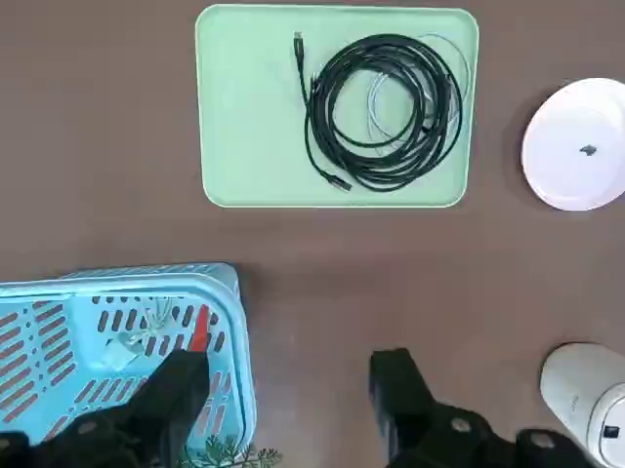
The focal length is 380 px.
1. Is the spot at pixel (484, 214) less than 40 inches out from the lens?
A: Yes B: No
A
2. What's the depth to the green tray at (250, 136)?
A: 21 inches B: 35 inches
A
3. For this image, is the spot at pixel (610, 315) less than 44 inches away from the camera?
A: No B: Yes
B
4. Distance, the green tray at (250, 136) to the spot at pixel (266, 337)?
A: 12 inches B: 58 inches C: 27 inches
A
5. Kindly provide the distance between the spot at pixel (484, 214) and the spot at pixel (45, 416).
A: 8 inches B: 14 inches C: 26 inches
C
6. So how far away from us is the spot at pixel (422, 16) in this picture?
A: 42 inches B: 90 inches C: 20 inches D: 9 inches
C
7. need distance the spot at pixel (536, 237) to the spot at pixel (610, 315)
A: 4 inches B: 15 inches C: 8 inches
C
